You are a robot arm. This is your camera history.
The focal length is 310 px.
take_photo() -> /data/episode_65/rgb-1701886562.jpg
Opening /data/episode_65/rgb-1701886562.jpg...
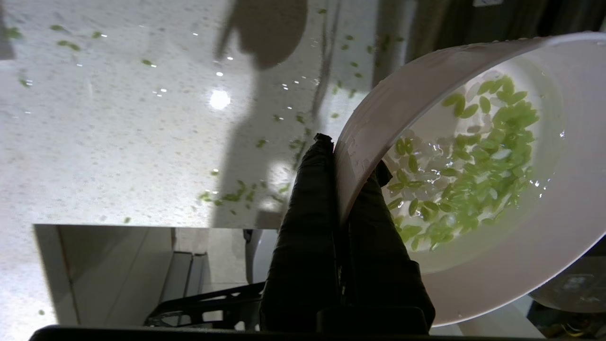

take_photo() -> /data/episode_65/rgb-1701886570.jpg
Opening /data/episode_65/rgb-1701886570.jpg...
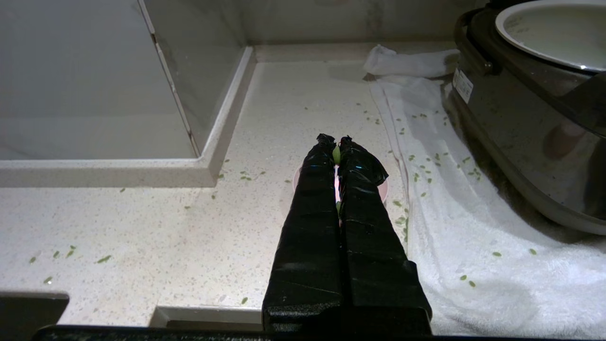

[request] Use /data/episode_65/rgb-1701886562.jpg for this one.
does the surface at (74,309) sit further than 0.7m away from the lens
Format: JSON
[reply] {"value": false}
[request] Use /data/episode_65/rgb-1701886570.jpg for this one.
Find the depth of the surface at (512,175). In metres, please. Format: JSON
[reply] {"value_m": 0.378}
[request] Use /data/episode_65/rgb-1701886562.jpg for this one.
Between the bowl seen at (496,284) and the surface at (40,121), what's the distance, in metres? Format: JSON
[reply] {"value_m": 0.407}
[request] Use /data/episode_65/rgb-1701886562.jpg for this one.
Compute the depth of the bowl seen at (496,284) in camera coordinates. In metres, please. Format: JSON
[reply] {"value_m": 0.176}
